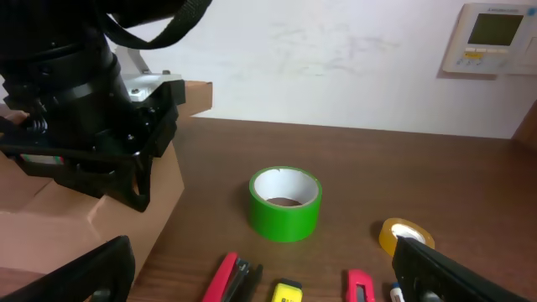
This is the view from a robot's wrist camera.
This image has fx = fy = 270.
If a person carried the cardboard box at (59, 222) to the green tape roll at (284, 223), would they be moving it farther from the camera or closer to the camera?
farther
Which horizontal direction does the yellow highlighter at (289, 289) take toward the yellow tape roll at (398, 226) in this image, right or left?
right
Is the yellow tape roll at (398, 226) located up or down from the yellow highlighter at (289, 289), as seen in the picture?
up
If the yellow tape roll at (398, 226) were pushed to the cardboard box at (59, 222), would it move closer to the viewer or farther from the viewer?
closer
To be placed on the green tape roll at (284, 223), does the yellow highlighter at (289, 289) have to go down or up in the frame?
up
